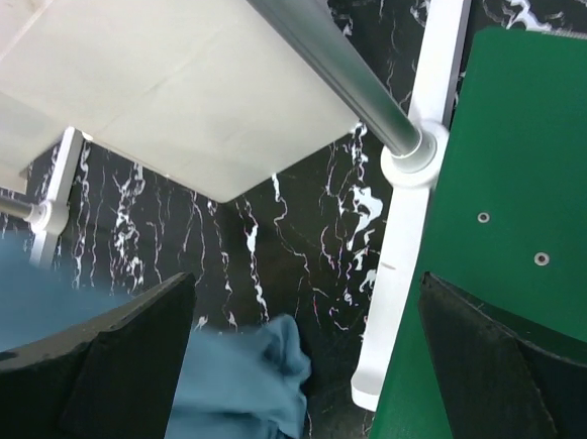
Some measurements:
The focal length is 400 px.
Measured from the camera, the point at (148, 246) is 19.4 inches away.
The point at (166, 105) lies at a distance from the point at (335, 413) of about 10.5 inches.
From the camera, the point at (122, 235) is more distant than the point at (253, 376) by 8.9 inches.
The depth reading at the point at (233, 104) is 12.5 inches.
